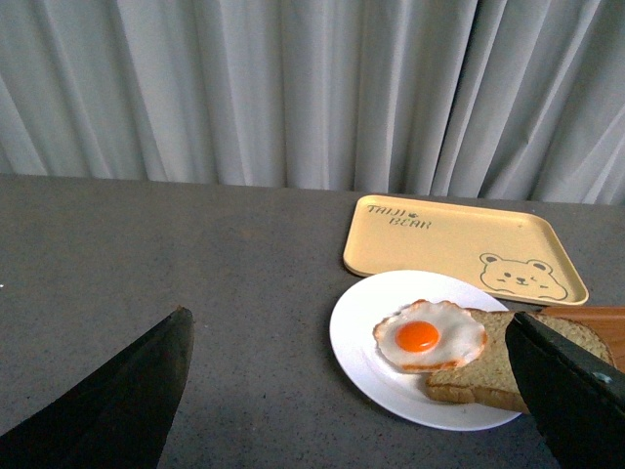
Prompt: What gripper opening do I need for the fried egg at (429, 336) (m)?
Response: 0.105 m

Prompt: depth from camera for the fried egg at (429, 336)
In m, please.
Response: 0.387 m

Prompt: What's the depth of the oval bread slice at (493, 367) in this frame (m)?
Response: 0.338 m

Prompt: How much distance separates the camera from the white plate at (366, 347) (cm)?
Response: 40.0 cm

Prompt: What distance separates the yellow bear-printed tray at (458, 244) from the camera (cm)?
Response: 58.0 cm

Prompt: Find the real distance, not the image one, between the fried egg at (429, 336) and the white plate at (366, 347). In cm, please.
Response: 6.3 cm

